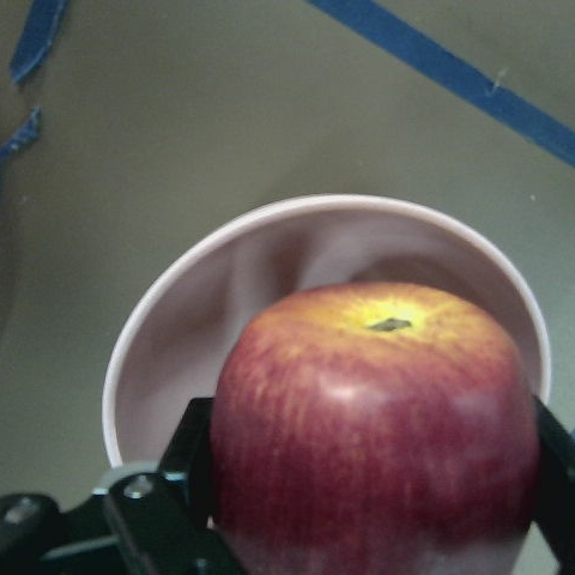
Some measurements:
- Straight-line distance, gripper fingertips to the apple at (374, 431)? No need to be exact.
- 5 cm.
